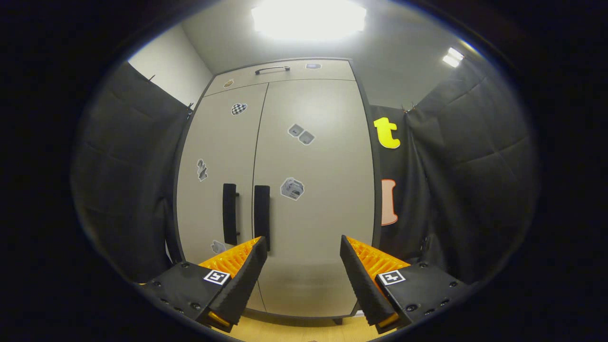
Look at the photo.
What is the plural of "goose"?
The plural of "goose" is "geese".
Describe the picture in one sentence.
A gripper with two orange and black fingers faces a closed grey two-door cabinet with stickers on it, with dark curtains on both sides.
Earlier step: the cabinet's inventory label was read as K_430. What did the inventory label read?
The inventory label read K_430.
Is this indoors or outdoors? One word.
Indoors
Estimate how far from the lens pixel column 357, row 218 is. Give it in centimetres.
28.3 cm
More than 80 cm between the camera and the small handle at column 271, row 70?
No
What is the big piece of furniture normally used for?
It is normally used for storing things behind closed doors.
